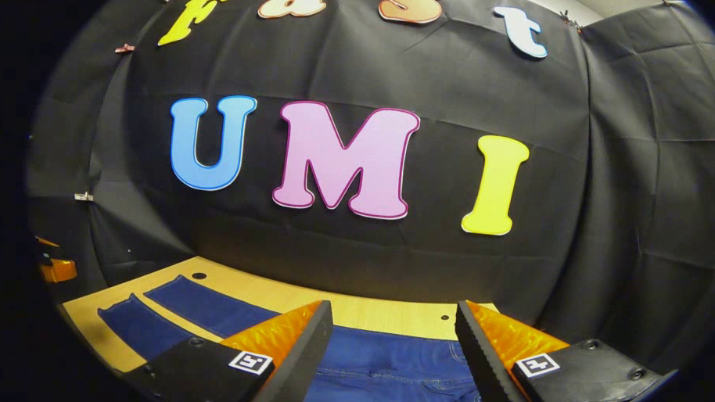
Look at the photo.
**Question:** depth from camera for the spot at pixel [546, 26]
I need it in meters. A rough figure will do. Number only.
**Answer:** 0.49

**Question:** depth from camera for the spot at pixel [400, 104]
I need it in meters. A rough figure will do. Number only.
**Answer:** 0.57

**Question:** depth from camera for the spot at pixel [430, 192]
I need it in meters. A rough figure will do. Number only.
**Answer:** 0.61

